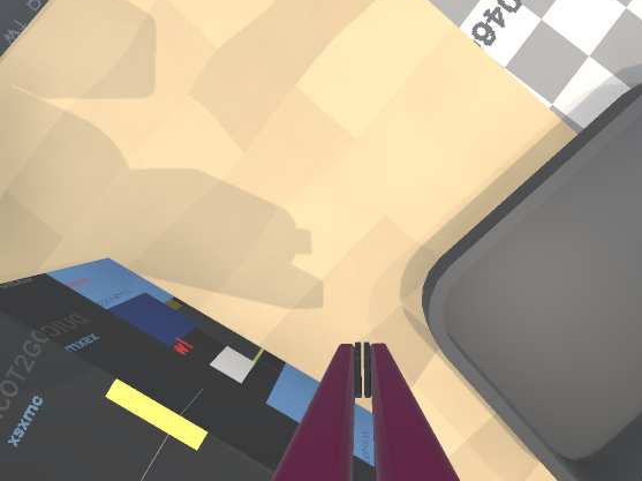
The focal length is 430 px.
Q: For the next grasp on the tray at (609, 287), shift left or shift right?
A: Right.
Q: what's the forward distance to the tray from the fingertips along the tool axis
A rough figure will do.
A: 2 inches.
Q: Do I correct left or right to get aligned with the surface at (611, 374)?
A: Right.
Q: What's the along-axis gap between the gripper tips and the surface at (490, 91)? A rough figure will do.
A: 2 inches.
Q: gripper to the surface at (490, 91): go left or go right?
A: Right.
Q: To center the gripper's aim on the tray, which vertical direction in the camera picture?
A: Up.
Q: According to the camera on the gripper, do we move up or down to point at the surface at (611, 374)?
A: Down.
Q: Camera-to-surface at (611, 374) range? A rough figure will do.
A: 8 inches.
